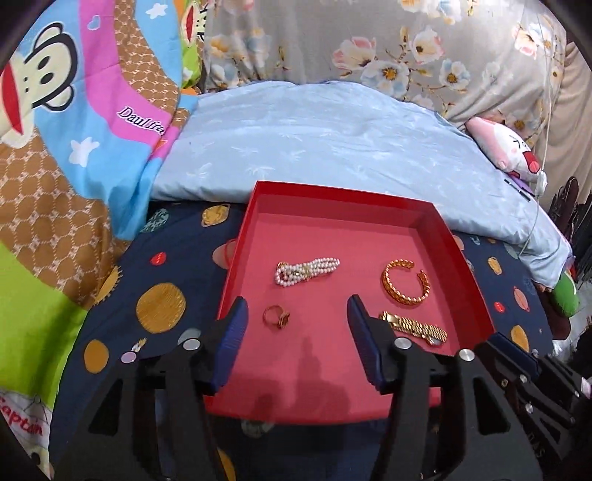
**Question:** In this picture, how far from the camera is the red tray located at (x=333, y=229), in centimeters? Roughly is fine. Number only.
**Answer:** 28

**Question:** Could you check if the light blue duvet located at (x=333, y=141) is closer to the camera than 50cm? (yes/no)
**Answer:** Yes.

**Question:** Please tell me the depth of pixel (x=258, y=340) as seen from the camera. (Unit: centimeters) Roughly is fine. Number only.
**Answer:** 18

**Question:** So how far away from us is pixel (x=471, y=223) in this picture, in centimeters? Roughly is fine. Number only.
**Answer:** 30

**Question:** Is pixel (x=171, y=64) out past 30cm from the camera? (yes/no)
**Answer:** Yes.

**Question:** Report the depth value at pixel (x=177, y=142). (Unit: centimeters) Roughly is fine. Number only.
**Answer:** 35

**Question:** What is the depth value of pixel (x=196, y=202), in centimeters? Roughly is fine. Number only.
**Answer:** 30

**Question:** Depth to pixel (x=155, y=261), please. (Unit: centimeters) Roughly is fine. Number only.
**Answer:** 23

